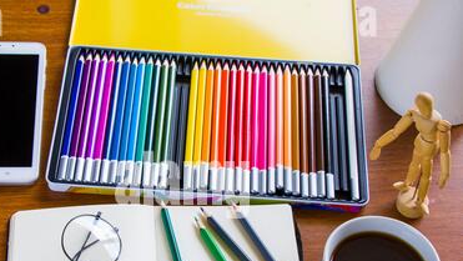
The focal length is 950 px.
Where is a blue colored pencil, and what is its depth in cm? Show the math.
Location: (111, 123)
Edges: (104, 182), (120, 56)
Apparent size = √((120 − 104)² + (182 − 56)²) = 127 px
Real size ≈ 13.5 cm
Depth = focal length × real size / apparent size = 950 × 13.5 / 127 = 101.0 cm
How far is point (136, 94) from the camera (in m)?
1.062
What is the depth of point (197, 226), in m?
0.999
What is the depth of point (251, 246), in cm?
98.8
